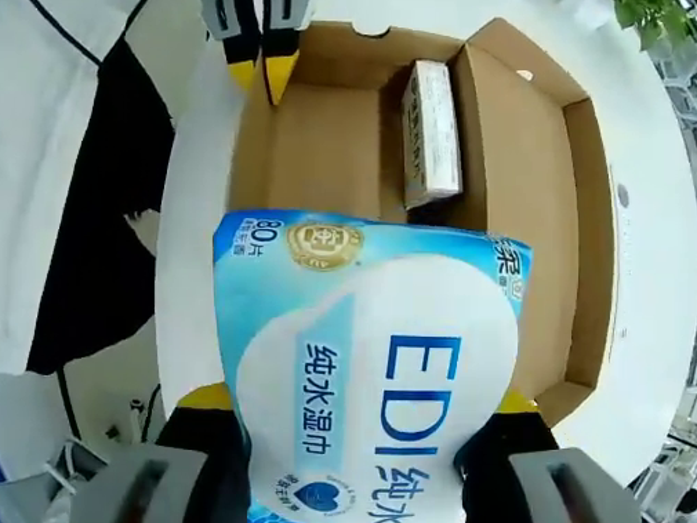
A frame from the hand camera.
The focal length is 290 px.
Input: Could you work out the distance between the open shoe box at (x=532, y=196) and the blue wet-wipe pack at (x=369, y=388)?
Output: approx. 19.7 centimetres
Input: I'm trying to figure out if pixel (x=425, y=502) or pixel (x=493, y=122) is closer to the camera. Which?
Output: pixel (x=425, y=502)
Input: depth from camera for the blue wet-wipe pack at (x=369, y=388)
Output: approx. 6.4 centimetres
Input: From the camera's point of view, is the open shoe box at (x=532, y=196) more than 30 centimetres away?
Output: no
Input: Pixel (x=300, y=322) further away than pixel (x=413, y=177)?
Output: no
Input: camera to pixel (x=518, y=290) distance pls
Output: approx. 7.1 centimetres
